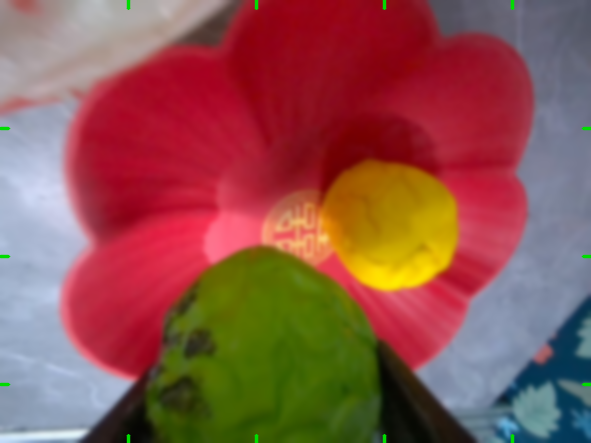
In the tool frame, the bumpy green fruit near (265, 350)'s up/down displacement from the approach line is 0.035 metres up.
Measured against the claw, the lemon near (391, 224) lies right.
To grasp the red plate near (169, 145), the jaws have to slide left.
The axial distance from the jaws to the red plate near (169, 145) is 0.059 metres.
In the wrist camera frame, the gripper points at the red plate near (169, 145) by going up.
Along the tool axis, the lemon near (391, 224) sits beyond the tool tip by 0.041 metres.
